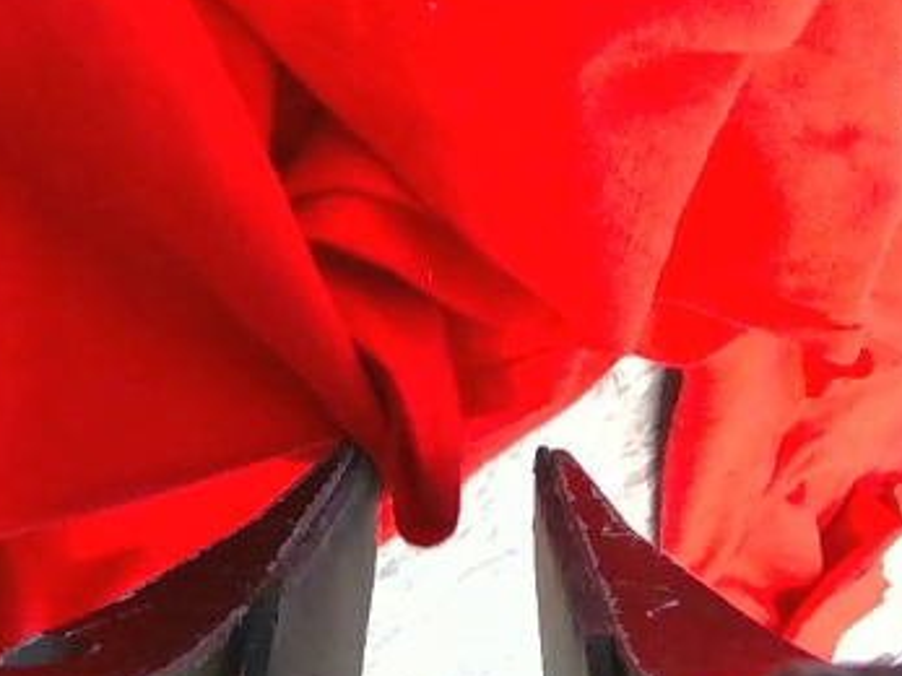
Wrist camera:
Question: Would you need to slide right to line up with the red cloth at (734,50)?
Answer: yes

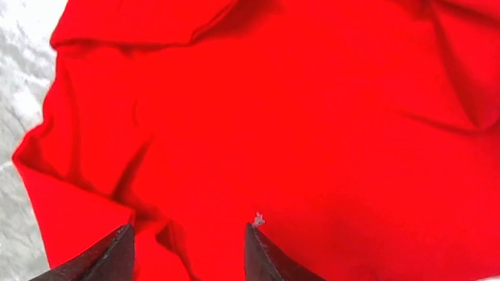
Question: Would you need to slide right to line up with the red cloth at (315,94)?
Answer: yes

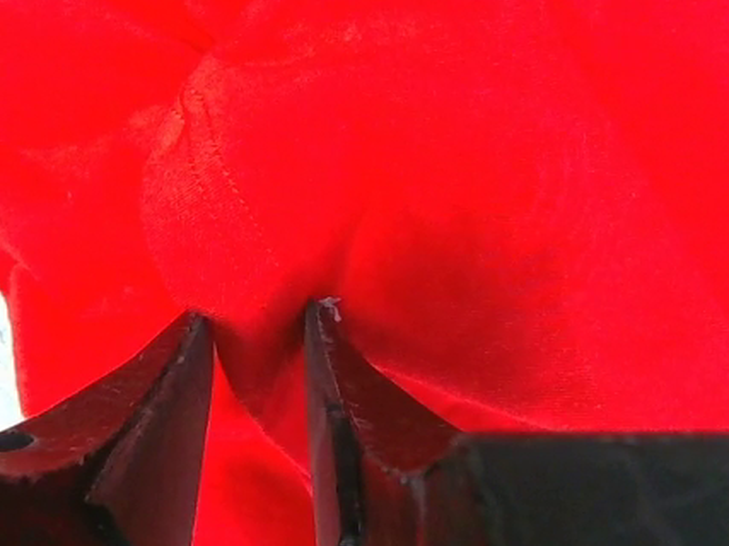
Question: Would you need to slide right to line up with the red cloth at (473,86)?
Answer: yes

